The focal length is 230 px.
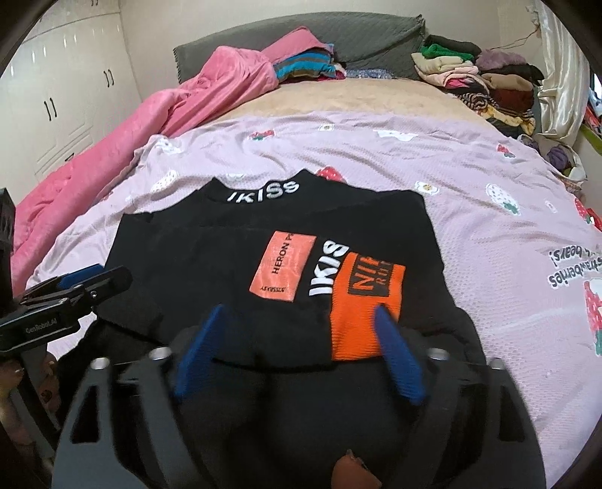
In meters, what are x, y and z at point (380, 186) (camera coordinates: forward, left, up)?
(0.291, -0.110, 0.082)

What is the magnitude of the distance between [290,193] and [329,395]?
22.7 cm

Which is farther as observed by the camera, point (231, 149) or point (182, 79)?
point (182, 79)

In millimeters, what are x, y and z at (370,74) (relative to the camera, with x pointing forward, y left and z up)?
(1248, -512, 1230)

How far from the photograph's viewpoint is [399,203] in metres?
0.24

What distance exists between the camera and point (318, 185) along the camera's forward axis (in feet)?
0.93

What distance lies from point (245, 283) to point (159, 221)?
0.598 feet

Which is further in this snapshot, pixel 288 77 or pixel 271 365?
pixel 288 77

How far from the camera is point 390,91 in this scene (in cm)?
85.6

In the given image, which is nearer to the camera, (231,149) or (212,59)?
(231,149)

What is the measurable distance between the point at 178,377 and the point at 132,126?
807 millimetres

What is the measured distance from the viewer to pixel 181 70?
1.46m

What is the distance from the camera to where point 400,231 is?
21.5cm

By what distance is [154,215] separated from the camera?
28.7cm

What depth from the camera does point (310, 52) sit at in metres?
1.11

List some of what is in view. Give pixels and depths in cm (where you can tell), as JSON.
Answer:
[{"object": "lilac bedsheet", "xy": [471, 189], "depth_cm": 26.9}, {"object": "pink blanket", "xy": [151, 120], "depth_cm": 58.4}, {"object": "grey headboard", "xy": [339, 41]}]

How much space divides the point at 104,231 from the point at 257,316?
0.35 m

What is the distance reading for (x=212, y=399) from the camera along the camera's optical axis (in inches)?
5.21
